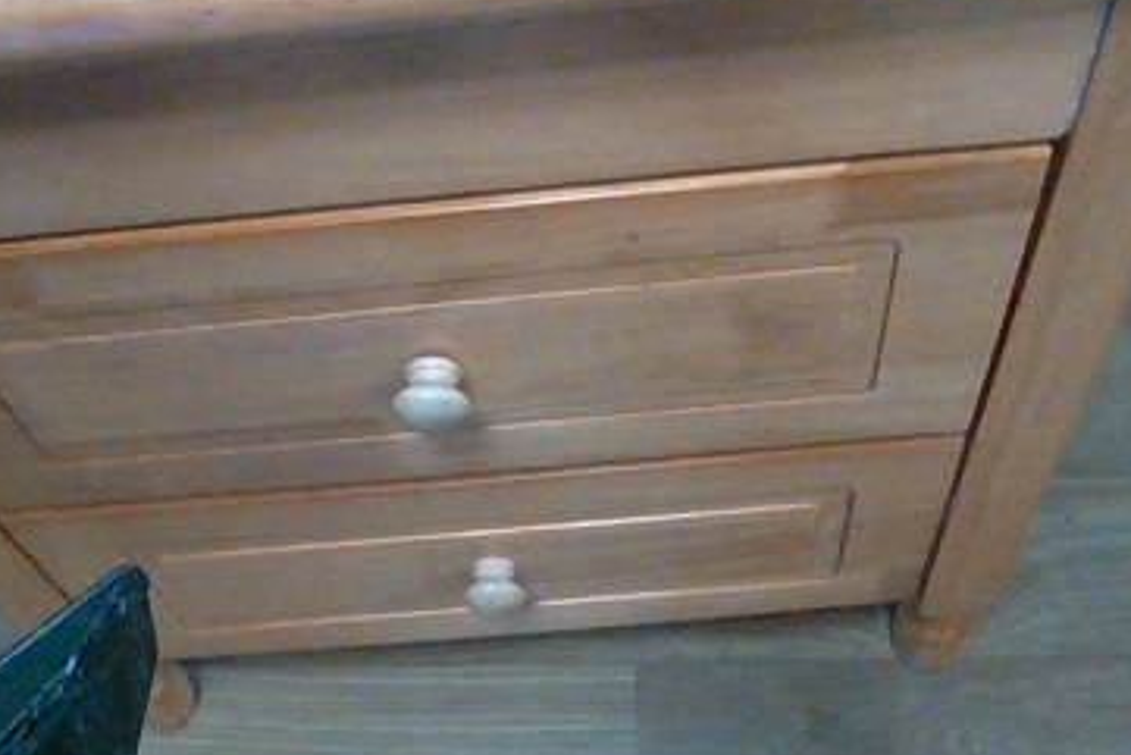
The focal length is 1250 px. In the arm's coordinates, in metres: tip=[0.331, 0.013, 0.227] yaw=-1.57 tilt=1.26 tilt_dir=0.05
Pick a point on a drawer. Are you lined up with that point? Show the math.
Drawer: pixel (167, 352)
Where the gripper would land if it went straight down: below the picture
Offset right in the picture ≈ -0.157 m
Offset up in the picture ≈ 0.209 m
Picture right, in the arm's axes = (cos(yaw), sin(yaw)) = (cos(-1.57), sin(-1.57)) = (0.001, -1.000)
Picture up, in the arm's axes = (-sin(yaw), cos(yaw)) = (1.000, 0.001)
Move = offset right * picture right + offset up * picture up = -0.157 * (0.001, -1.000) + 0.209 * (1.000, 0.001) = (0.209, 0.157) m
New position = tip + move = (0.331, 0.013) + (0.209, 0.157) = (0.540, 0.170) m
Length of the move = sqrt(0.209^2 + 0.157^2) = 0.261 m
Lined up (within 0.02 m)? 0.261 >= 0.02, so no
